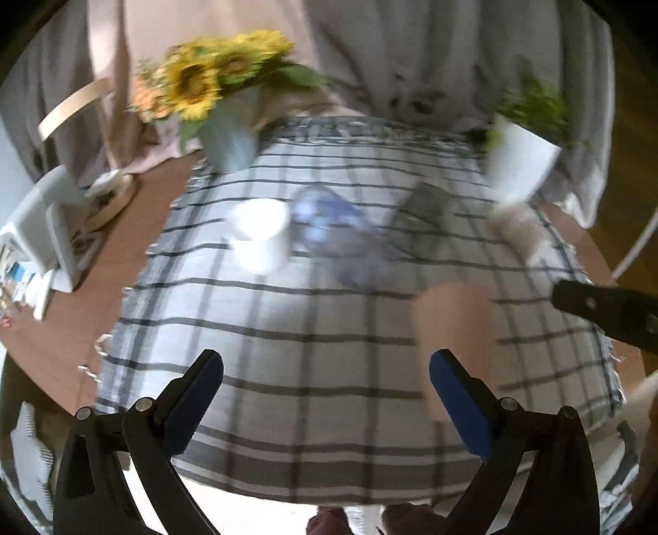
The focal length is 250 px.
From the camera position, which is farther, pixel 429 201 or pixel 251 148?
pixel 251 148

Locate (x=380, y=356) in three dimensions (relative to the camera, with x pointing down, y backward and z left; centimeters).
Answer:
(7.1, -22.3, -5.0)

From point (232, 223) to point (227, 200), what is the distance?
0.148 meters

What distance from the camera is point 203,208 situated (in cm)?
35.9

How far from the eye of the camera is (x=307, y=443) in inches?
6.99

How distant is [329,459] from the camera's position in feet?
0.553

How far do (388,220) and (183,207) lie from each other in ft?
1.077

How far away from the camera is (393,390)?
204mm

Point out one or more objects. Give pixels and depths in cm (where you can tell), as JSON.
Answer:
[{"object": "checked cloth", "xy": [288, 329], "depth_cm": 24.1}, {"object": "clear bluish glass", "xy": [337, 235]}, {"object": "sunflower vase", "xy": [230, 132], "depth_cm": 35.2}, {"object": "grey glass", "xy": [424, 210]}, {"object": "ribbed white paper cup", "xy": [514, 226], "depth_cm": 27.3}, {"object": "green plant", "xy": [527, 152]}]

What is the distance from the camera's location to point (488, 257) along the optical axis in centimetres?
29.4

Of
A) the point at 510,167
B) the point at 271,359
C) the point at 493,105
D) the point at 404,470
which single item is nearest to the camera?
the point at 404,470

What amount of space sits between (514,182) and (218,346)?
1.752 ft

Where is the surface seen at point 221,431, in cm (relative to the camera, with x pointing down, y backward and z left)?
(13.3, -18.0, 9.2)

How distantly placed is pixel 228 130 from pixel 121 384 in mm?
400

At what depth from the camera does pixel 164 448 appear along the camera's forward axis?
5.2cm

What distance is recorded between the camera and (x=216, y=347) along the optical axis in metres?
0.229

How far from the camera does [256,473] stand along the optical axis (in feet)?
0.523
